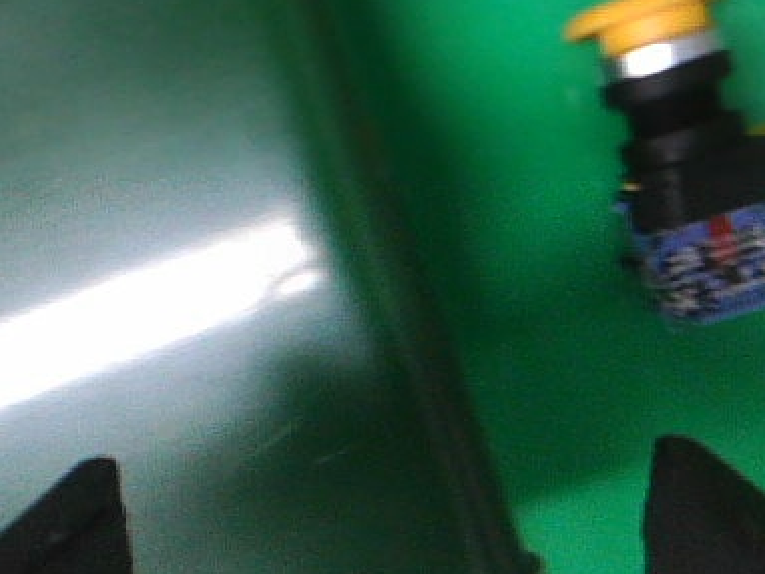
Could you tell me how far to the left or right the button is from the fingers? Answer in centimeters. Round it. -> 7 to the right
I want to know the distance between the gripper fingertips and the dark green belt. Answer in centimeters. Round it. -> 10
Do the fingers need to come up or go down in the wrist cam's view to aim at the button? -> up
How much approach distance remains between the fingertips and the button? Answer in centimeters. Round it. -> 12
